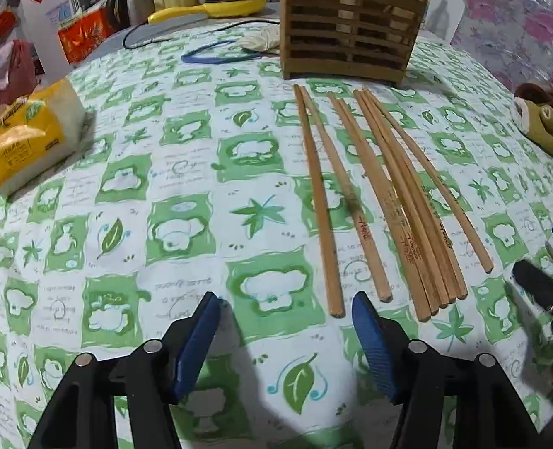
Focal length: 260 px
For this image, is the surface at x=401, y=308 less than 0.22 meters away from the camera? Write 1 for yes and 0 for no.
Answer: 1
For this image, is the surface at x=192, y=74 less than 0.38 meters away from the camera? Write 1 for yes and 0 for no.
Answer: 1
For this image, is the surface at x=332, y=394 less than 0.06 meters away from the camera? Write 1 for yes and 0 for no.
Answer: 0
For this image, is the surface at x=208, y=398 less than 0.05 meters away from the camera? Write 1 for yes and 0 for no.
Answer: 0
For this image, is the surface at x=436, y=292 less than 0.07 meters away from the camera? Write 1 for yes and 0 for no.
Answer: 0
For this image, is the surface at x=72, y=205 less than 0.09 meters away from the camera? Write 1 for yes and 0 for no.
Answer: 0
